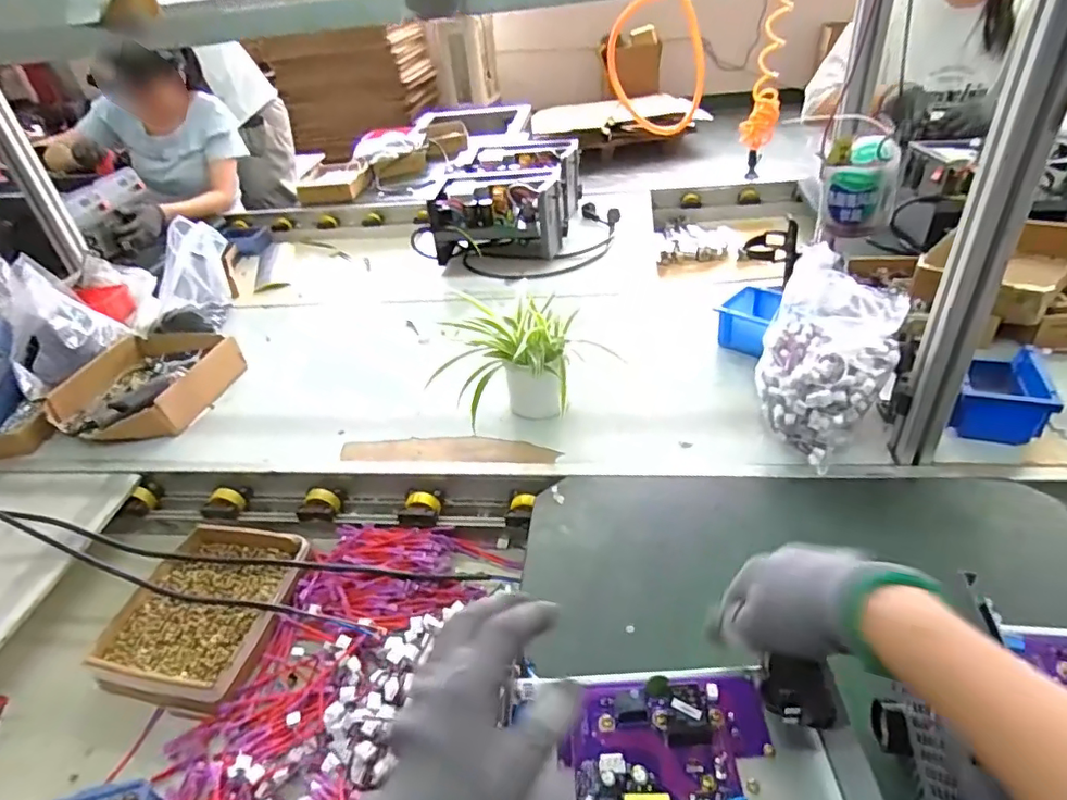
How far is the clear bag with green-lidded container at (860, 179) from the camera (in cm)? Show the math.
Edges: (860, 135), (860, 237)
Real size ≈ 9.2 cm
Apparent size = 237 − 135 = 102 px
Focal length ≈ 610 px
Depth = focal length × real size / apparent size = 610 × 9.2 / 102 = 55.0 cm
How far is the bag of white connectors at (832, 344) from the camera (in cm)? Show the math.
Edges: (896, 292), (817, 472)
Real size ≈ 25.2 cm
Apparent size = √((896 − 817)² + (472 − 292)²) = 197 px
Depth = focal length × real size / apparent size = 610 × 25.2 / 197 = 78.0 cm
